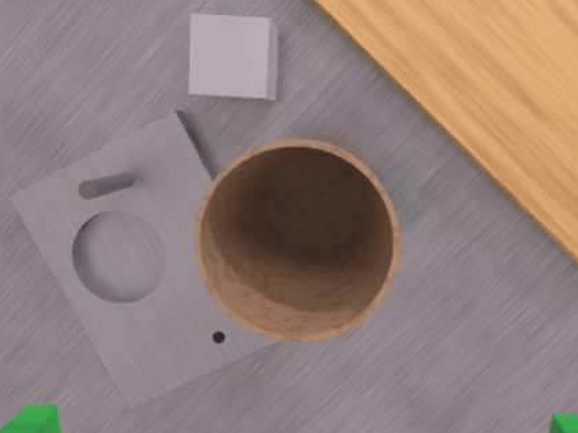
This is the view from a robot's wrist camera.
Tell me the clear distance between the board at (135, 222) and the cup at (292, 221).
11 mm.
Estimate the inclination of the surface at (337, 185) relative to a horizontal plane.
0°.
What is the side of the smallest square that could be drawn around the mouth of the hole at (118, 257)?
43 mm.
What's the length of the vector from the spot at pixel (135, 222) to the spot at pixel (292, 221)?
73 mm.
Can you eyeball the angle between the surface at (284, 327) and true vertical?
1°.
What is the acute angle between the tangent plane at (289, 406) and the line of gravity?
90°.
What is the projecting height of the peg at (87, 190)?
39 mm.
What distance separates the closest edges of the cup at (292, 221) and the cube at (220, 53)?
22 mm.
